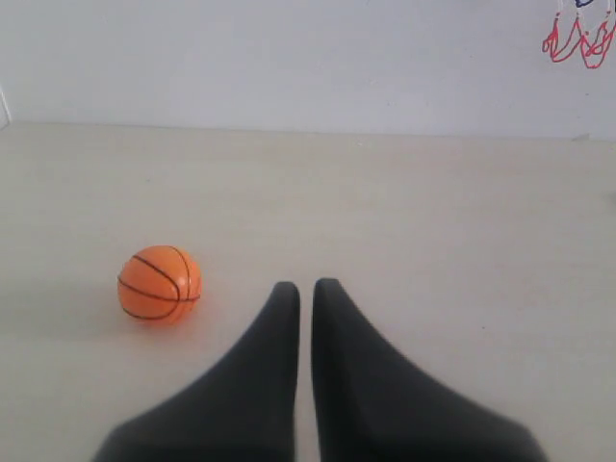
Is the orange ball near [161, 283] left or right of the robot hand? left
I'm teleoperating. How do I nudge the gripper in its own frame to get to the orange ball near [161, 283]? 10.8cm to the left, 10.2cm down, 20.8cm forward
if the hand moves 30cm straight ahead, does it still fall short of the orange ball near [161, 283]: no
